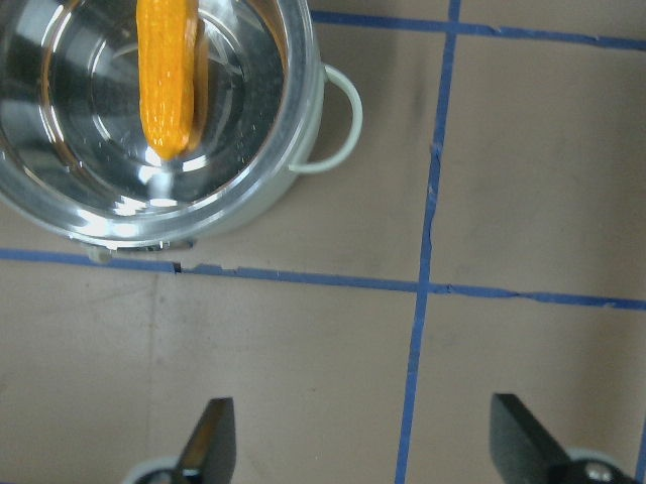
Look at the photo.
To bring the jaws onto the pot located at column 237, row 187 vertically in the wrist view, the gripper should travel 7.7 centimetres up.
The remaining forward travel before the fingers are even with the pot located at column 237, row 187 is 14.4 centimetres.
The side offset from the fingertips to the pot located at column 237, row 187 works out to 6.7 centimetres left.
